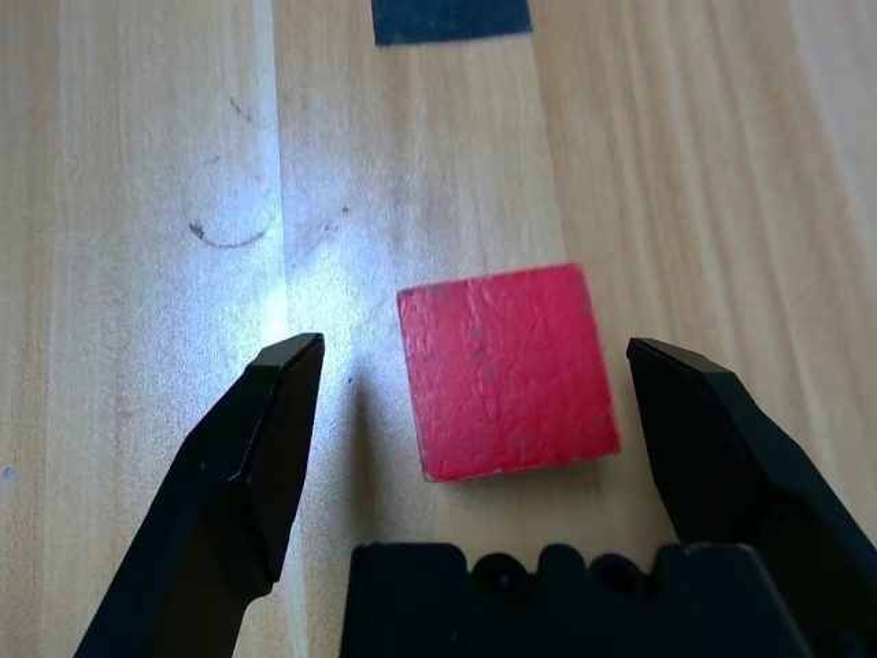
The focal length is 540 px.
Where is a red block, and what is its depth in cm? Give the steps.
Location: (506, 368)
Edge pixels: (493, 275), (523, 469)
Size in the image = √((523 - 493)² + (469 - 275)²) = 196 px
True size ≈ 3.9 cm
Depth = focal length · true size / size in the image = 540 · 3.9 / 196 = 10.7 cm
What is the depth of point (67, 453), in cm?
14.3
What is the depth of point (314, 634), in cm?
13.1
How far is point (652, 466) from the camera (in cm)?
11.5
